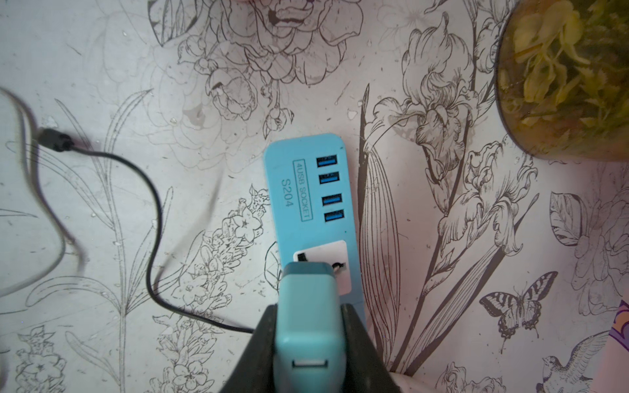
**Range to the spot at pixel column 414, row 296?**
0.191 metres

**How much distance separates the camera from the spot at pixel column 369, row 162?**
0.168 metres

**How much depth separates the spot at pixel column 107, row 18 from the spot at pixel column 233, row 338?**
0.036 metres

**The spot at pixel column 524, row 155 and the spot at pixel column 295, row 244: distance?**
0.223 metres

